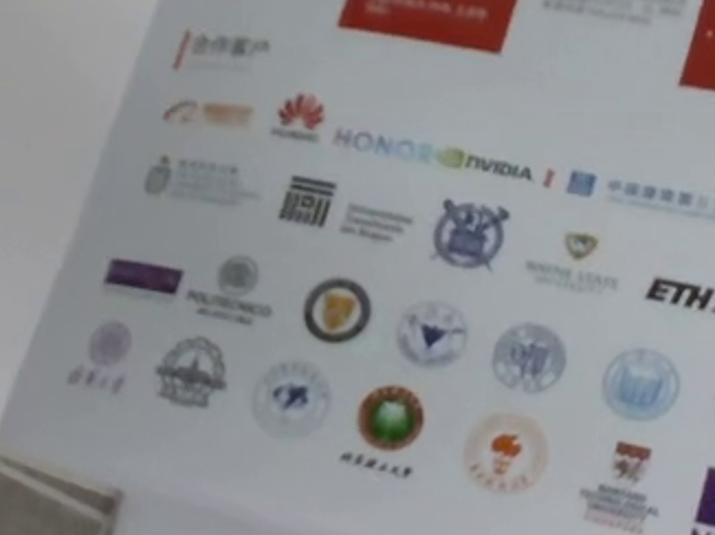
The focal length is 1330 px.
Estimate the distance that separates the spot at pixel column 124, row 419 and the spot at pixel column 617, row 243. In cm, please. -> 12.9 cm
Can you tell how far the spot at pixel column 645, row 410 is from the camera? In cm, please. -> 31.0 cm
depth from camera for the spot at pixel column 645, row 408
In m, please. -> 0.310 m
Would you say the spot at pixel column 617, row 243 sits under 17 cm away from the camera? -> No
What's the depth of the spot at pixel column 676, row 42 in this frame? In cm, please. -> 33.9 cm
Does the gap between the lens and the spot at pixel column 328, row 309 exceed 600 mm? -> No
